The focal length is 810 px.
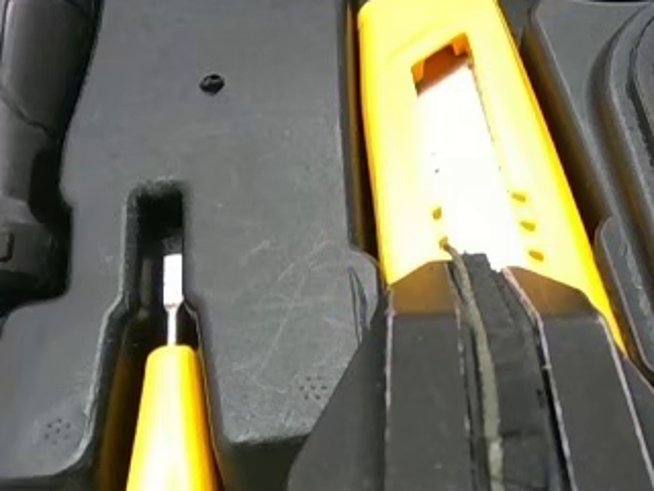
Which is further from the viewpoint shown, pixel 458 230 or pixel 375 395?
pixel 458 230

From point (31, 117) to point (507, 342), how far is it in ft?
0.291

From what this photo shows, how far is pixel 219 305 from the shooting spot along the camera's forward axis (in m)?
0.109

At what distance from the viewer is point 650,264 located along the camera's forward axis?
97 millimetres

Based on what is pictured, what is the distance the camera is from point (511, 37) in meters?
0.131

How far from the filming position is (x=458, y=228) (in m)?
0.110

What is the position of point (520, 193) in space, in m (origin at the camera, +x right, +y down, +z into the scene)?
(0.027, -0.007, 0.111)

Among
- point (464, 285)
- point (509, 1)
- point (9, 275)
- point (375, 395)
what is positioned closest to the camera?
point (375, 395)

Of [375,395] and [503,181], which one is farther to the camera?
[503,181]

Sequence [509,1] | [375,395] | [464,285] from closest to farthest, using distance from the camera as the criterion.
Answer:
1. [375,395]
2. [464,285]
3. [509,1]

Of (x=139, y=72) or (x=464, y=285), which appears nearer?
(x=464, y=285)

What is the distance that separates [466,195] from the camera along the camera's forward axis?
4.46 inches

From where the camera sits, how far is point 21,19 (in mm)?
138

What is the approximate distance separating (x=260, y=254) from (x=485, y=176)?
3.3cm

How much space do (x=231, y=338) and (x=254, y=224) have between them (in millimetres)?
17

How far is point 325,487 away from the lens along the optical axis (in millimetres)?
60

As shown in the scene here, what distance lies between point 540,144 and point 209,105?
0.165 feet

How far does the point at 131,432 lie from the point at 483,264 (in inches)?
2.00

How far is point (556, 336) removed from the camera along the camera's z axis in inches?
2.82

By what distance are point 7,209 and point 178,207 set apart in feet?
0.075

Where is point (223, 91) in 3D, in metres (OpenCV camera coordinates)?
(-0.015, -0.023, 0.129)

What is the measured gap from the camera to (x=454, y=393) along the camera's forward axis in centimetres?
6.3

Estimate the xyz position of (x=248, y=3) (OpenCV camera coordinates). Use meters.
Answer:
(-0.012, -0.040, 0.140)
